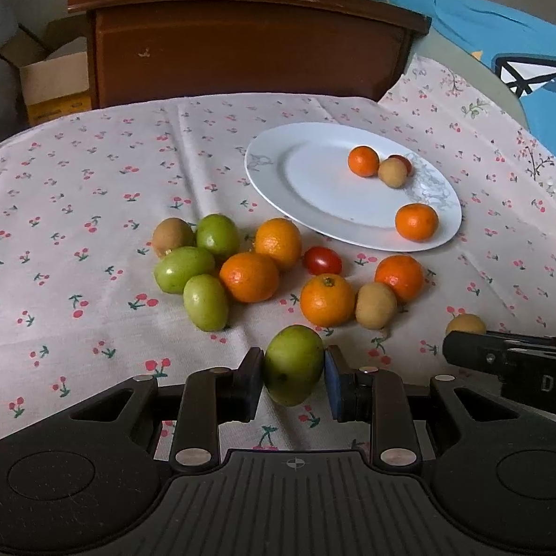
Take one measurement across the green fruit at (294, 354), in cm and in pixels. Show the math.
True size ≈ 3.6 cm
Edge pixels: (291, 406), (296, 325)
Size in pixels = √((296 - 291)² + (406 - 325)²) = 81 px
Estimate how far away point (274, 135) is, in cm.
32.9
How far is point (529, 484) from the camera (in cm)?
4.4
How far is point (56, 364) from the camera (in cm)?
15.1
